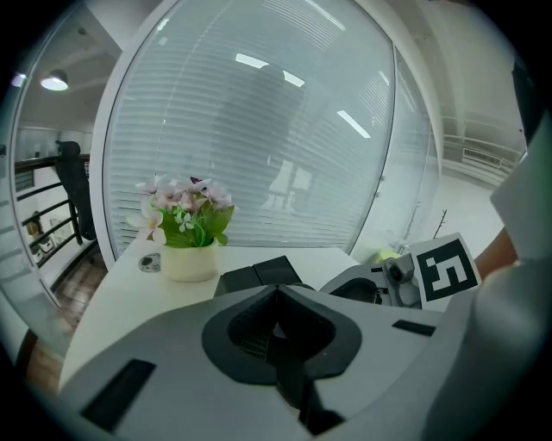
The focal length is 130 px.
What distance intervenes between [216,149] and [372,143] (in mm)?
630

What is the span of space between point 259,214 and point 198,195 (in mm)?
211

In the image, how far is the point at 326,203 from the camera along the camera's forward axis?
485 mm

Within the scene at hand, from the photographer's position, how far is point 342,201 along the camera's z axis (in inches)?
20.29

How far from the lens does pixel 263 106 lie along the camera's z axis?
0.926 ft

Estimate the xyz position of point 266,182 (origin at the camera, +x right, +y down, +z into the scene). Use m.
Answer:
(-0.032, -0.115, 0.369)

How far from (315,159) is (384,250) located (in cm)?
103.4

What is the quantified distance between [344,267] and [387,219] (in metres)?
0.62

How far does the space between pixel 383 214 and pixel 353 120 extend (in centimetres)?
59.0

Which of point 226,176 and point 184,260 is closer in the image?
point 184,260

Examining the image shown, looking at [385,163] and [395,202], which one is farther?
[395,202]

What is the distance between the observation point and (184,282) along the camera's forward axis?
8.26 inches

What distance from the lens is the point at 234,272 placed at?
152mm

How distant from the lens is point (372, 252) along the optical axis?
2.641 feet

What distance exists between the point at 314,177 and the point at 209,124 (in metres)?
0.35

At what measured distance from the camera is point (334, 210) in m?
0.51

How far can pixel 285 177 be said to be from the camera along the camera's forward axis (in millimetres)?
387

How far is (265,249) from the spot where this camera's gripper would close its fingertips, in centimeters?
31.8

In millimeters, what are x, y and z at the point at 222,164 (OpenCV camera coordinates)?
(-143, -147, 308)

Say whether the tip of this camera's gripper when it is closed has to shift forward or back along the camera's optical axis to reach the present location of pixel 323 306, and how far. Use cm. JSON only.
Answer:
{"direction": "back", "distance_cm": 4.5}

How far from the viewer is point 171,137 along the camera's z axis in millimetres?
233

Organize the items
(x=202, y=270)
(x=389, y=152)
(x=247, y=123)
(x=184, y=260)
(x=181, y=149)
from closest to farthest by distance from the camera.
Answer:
(x=184, y=260) → (x=202, y=270) → (x=181, y=149) → (x=247, y=123) → (x=389, y=152)

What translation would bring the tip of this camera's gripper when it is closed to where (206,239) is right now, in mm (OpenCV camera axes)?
(-144, -19, 123)

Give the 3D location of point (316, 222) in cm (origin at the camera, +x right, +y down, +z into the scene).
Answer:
(15.3, 0.5, 50.0)

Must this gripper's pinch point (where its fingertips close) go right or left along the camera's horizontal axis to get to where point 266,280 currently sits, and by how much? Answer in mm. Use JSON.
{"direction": "left", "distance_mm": 23}

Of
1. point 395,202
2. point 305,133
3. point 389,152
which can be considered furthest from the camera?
point 395,202

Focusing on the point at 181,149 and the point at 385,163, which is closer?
the point at 181,149
